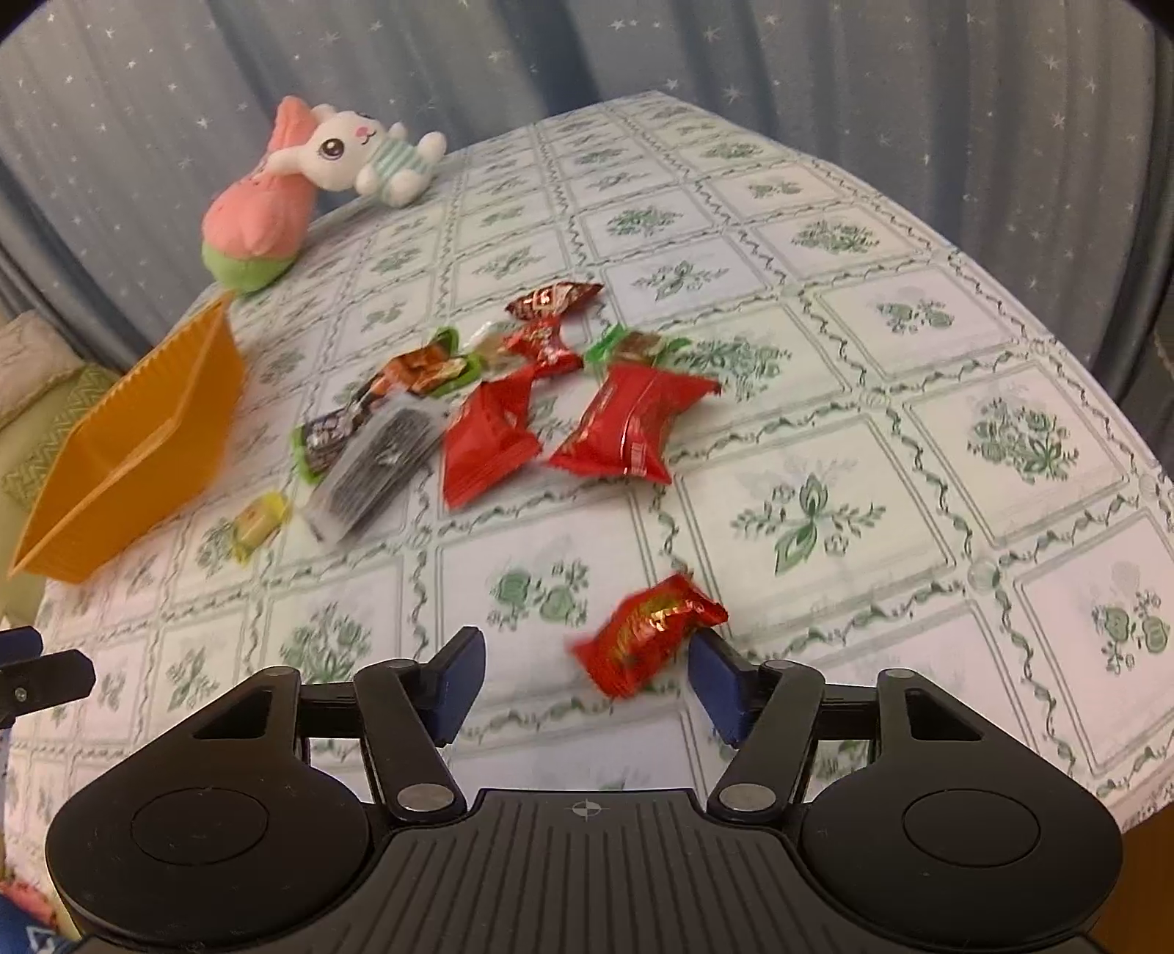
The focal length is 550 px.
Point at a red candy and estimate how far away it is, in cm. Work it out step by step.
Position in the image: (654, 621)
Edges: (591, 677), (699, 590)
Apparent size = sqrt((699 - 591)^2 + (677 - 590)^2) = 139 px
True size ≈ 4.2 cm
Distance from the camera = focal length * true size / apparent size = 550 * 4.2 / 139 = 16.6 cm
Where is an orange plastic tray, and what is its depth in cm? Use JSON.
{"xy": [119, 481], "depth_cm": 26.3}
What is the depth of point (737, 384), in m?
0.23
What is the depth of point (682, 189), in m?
0.36
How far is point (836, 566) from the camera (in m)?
0.17
